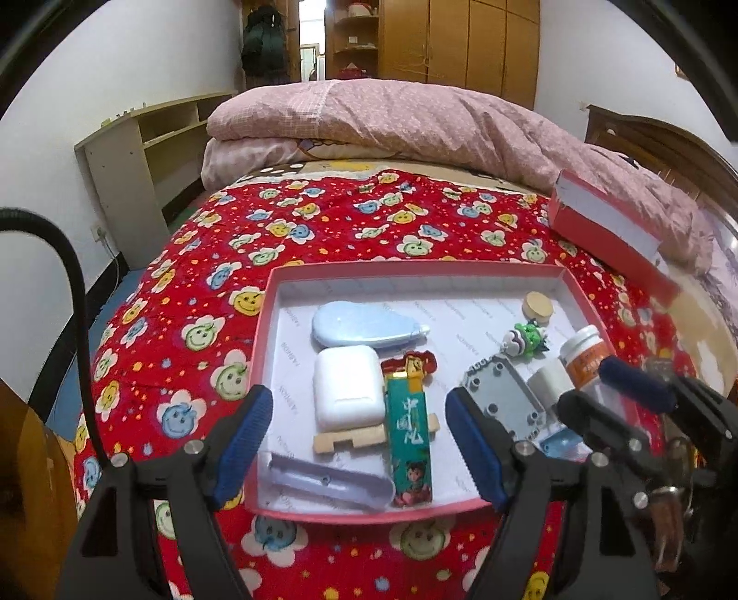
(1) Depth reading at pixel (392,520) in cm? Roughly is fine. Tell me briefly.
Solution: Pixel (392,520) sits 11 centimetres from the camera.
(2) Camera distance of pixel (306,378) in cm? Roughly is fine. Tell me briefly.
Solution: In camera coordinates, pixel (306,378) has a depth of 19 centimetres.
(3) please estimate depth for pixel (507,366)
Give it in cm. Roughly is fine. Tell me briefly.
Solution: In this image, the depth of pixel (507,366) is roughly 19 centimetres.
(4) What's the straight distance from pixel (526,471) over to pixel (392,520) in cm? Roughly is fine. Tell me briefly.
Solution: In the real scene, pixel (526,471) and pixel (392,520) are separated by 8 centimetres, point to point.
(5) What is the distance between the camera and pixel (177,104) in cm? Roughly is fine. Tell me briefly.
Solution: Pixel (177,104) sits 84 centimetres from the camera.
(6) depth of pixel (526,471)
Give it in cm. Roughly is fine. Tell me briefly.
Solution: Looking through the camera, pixel (526,471) is about 6 centimetres away.
